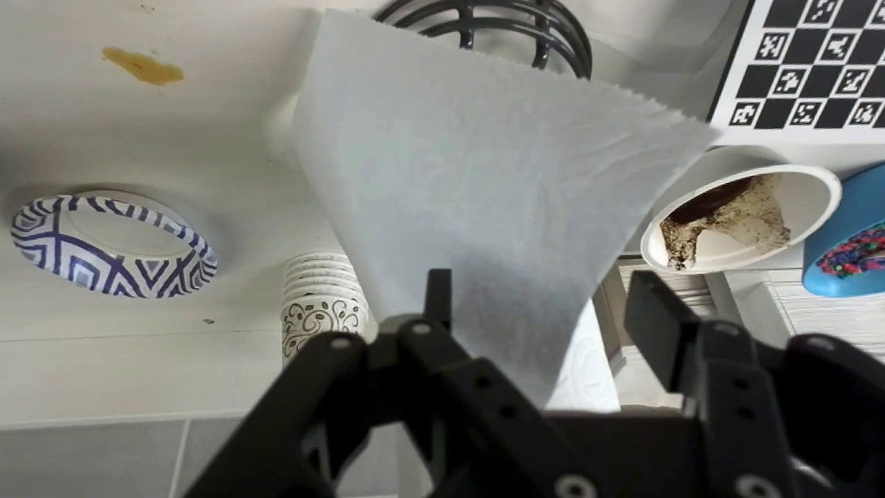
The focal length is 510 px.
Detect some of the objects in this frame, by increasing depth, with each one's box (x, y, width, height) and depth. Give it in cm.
- black white checkerboard: [711, 0, 174, 143]; 29.9 cm
- stained white bowl: [640, 147, 201, 127]; 42.8 cm
- blue bowl: [802, 163, 83, 134]; 43.9 cm
- blue patterned paper bowl: [11, 191, 207, 107]; 47.4 cm
- stacked paper cup: [281, 252, 88, 109]; 49.2 cm

